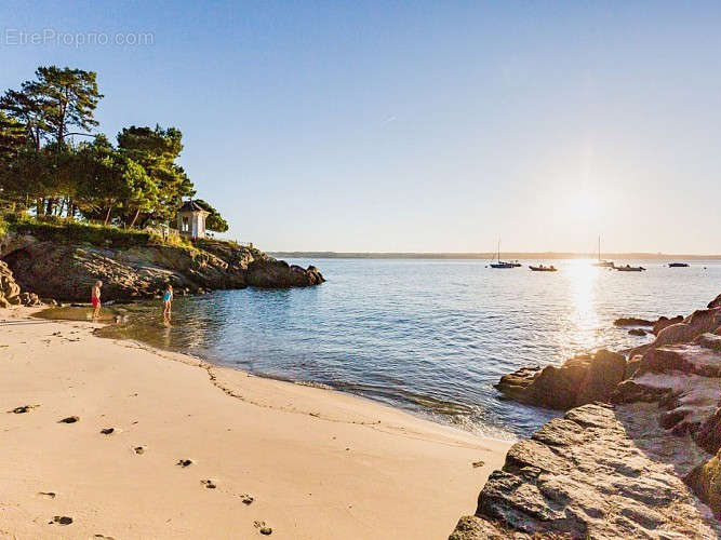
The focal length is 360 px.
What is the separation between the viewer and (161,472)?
18.2 feet

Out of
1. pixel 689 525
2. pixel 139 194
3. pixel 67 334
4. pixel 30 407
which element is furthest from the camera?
pixel 139 194

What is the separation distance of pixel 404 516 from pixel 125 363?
36.9ft

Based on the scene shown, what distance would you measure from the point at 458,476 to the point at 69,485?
5706 mm

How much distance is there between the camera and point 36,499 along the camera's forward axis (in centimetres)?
464

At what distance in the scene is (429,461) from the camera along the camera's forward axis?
6.61m

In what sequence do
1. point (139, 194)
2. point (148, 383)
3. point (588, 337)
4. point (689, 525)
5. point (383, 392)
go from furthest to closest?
point (139, 194)
point (588, 337)
point (383, 392)
point (148, 383)
point (689, 525)

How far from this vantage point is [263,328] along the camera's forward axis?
23.4m

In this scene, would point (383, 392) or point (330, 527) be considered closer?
point (330, 527)

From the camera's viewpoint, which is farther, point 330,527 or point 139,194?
point 139,194

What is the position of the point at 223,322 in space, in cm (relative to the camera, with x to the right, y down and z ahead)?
(-913, 352, 2468)

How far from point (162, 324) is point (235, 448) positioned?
59.4ft

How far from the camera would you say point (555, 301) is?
44323 millimetres

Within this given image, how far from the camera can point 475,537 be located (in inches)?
117

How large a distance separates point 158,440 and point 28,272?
35.0m

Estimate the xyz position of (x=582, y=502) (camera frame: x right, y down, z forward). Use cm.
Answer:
(207, 218, 333)

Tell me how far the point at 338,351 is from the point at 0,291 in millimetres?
21262

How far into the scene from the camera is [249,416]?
844 cm

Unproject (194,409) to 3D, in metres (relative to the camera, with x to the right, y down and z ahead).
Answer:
(-3.82, 3.24, 8.54)

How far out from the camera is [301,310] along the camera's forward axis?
32875 millimetres

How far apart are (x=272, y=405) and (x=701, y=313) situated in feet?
39.9

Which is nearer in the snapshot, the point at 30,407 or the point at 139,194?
the point at 30,407

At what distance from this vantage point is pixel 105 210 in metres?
45.3
